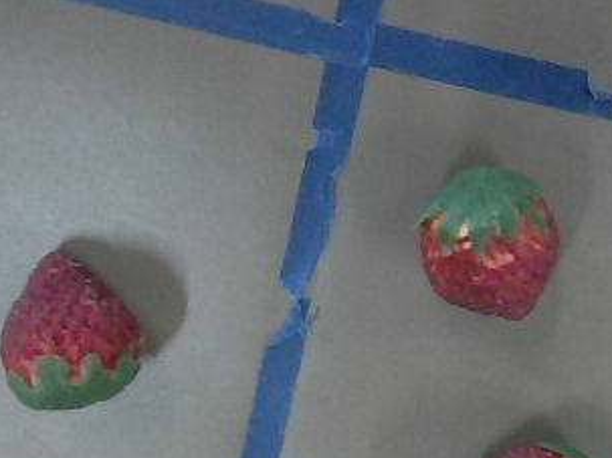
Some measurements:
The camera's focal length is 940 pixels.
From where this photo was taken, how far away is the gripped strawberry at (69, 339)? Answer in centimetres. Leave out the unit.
20.5
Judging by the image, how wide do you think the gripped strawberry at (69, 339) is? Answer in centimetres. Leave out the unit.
3.0
